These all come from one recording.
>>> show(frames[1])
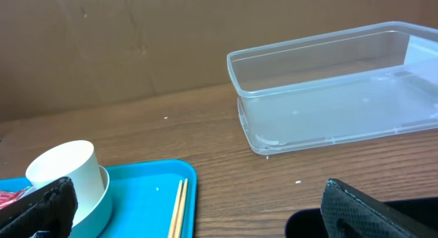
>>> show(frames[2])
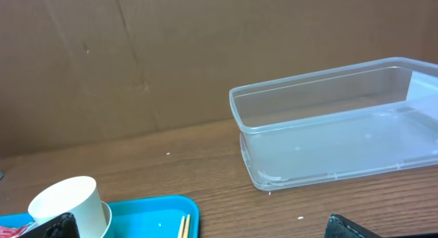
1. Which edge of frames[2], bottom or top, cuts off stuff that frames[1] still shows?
bottom
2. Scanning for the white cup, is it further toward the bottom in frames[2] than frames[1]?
yes
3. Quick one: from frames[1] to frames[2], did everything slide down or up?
down
